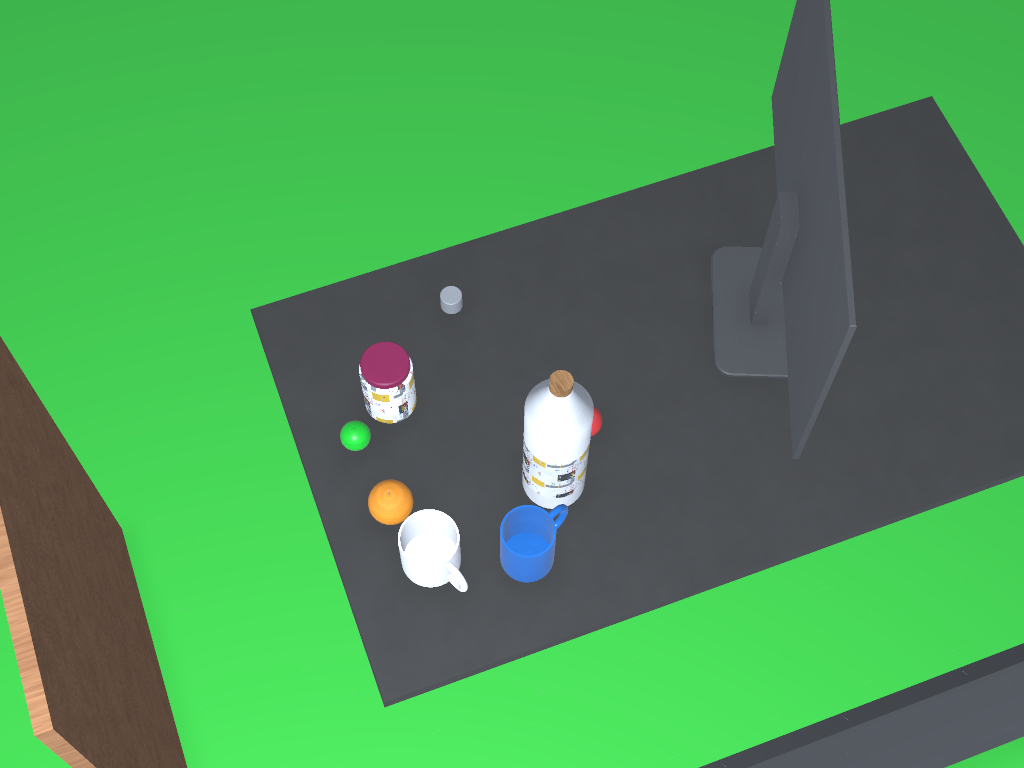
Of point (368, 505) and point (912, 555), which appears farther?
point (912, 555)

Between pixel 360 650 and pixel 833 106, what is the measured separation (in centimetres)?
134.2

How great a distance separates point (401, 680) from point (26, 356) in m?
1.294

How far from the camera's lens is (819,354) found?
5.984 ft

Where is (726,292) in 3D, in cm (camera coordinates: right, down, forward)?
(32.0, -13.6, 223.9)

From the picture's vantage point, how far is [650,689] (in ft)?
8.594

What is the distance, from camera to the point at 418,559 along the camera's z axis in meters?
2.055

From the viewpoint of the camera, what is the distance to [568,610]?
2.028 meters

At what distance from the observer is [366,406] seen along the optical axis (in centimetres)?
214.0

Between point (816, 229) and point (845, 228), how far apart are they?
153 millimetres

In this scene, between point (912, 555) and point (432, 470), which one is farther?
point (912, 555)

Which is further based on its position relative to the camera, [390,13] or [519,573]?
[390,13]

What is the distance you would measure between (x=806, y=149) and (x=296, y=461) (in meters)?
1.248

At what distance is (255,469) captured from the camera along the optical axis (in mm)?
2801

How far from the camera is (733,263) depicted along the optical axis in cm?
226.2

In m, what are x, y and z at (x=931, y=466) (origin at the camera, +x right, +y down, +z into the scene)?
(0.594, 0.117, 2.126)

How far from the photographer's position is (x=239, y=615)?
8.777 ft

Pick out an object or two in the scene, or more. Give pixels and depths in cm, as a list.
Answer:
- cylinder [451, 299]: 220.8 cm
